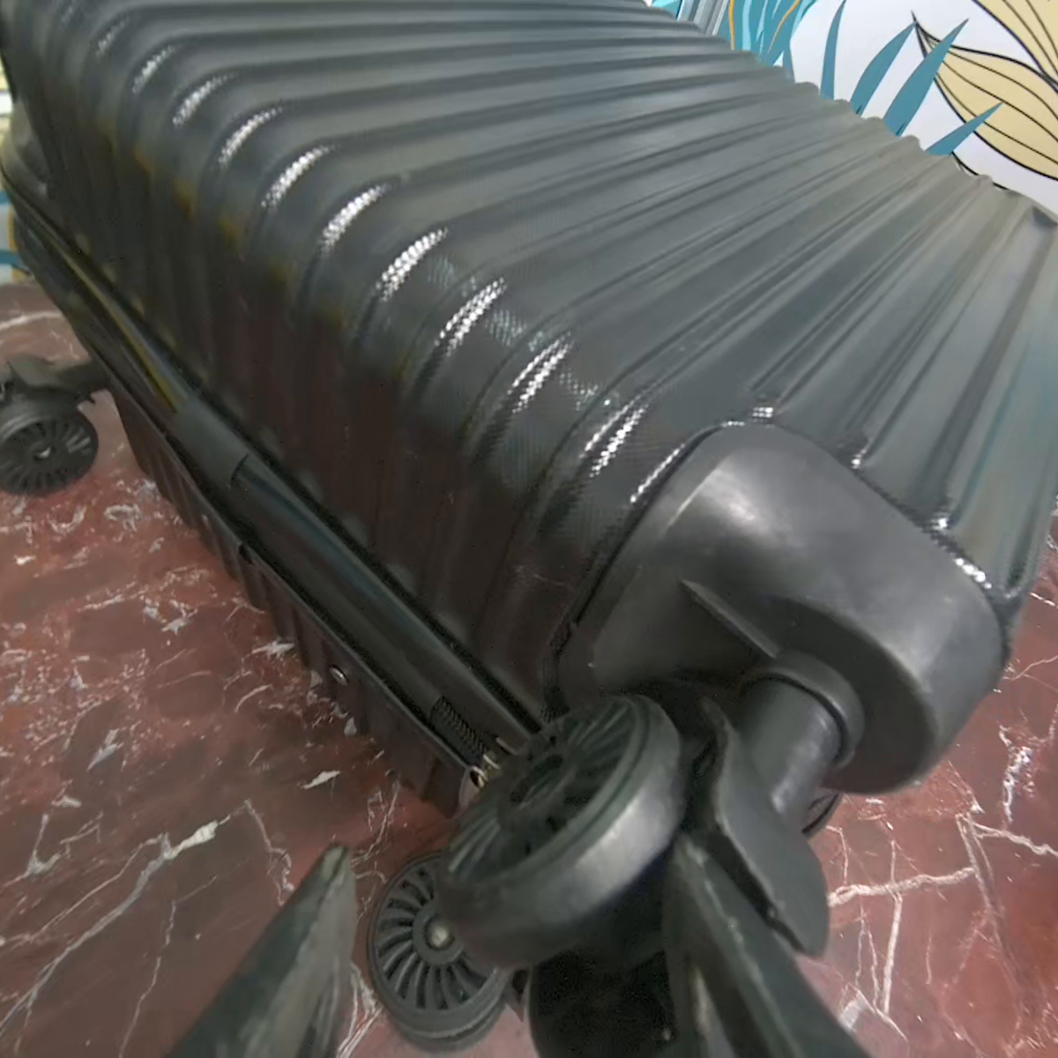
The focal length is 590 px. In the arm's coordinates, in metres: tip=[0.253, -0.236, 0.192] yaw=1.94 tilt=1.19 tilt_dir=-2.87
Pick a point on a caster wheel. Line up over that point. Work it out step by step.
Caster wheel: at (571, 843)
Going straight down, the gripper lands at: (510, 862)
Error right in the picture ≈ 0.007 m
Error up in the picture ≈ 0.001 m
Picture right, in the arm's axes = (cos(yaw), sin(yaw)) = (cos(1.94), sin(1.94)) = (-0.361, 0.933)
Picture up, in the arm's axes = (-sin(yaw), cos(yaw)) = (-0.933, -0.361)
Move = error right * picture right + error up * picture up = 0.007 * (-0.361, 0.933) + 0.001 * (-0.933, -0.361) = (-0.003, 0.006) m
Goal = tip + move = (0.253, -0.236) + (-0.003, 0.006) = (0.250, -0.230) m
Distance to move = sqrt((-0.003)^2 + 0.006^2) = 0.007 m
Lined up to begin with (within 0.02 m)? 0.007 < 0.02, so yes
